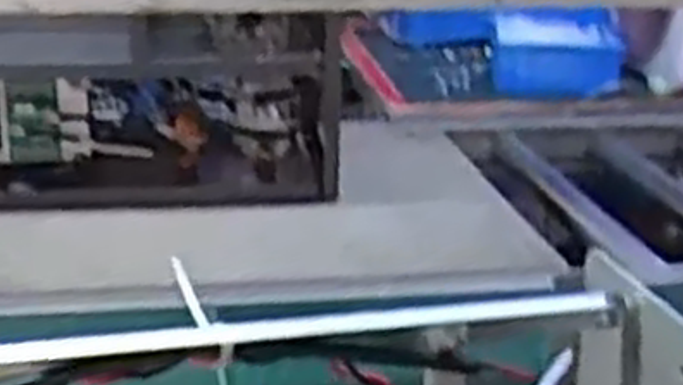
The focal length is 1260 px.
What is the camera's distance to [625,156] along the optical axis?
1875 millimetres

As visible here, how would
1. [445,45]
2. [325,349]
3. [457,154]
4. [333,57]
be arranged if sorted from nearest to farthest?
[325,349]
[333,57]
[457,154]
[445,45]

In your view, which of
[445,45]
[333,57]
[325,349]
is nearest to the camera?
[325,349]

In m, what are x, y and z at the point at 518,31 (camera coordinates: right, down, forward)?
(0.315, -0.286, 2.244)

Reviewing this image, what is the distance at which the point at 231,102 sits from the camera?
167.6 cm

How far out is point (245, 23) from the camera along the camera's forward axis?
1.571 meters

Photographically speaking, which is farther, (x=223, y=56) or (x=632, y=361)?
(x=223, y=56)

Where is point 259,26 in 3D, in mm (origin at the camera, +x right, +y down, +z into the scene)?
(-102, -206, 1570)

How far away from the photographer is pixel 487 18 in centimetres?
222.1

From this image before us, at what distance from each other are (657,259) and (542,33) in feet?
2.910

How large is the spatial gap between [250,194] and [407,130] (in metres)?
0.426

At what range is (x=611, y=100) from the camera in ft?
6.807

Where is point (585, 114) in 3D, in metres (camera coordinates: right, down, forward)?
(0.396, -0.126, 2.039)

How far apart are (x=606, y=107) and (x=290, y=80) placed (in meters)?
0.670

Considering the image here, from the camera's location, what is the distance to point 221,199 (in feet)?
5.405

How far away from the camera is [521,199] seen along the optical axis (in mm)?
1854

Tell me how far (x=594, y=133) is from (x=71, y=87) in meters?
0.841

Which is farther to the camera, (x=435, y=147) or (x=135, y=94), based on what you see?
(x=435, y=147)

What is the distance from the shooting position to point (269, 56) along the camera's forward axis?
1.589 m

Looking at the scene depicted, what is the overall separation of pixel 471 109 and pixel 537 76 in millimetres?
136

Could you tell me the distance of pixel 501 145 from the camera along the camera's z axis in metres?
1.987

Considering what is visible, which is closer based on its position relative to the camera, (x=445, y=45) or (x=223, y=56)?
(x=223, y=56)

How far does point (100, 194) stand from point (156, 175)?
78 millimetres
